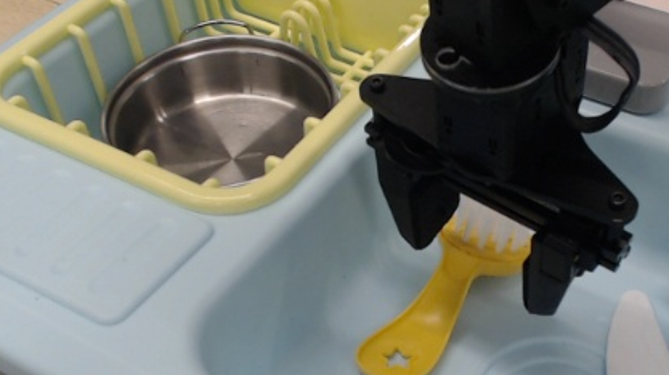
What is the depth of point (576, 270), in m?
0.32
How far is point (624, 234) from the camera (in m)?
0.31
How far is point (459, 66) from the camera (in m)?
0.27
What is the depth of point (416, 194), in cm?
34.1
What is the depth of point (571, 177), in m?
0.30
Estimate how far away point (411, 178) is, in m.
0.33
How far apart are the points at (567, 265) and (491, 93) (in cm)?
7.0
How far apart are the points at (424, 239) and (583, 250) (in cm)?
7.5
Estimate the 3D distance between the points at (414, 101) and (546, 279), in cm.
7.3
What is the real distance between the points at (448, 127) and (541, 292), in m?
0.07
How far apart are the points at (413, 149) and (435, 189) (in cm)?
2.6
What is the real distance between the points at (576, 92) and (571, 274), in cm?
5.9
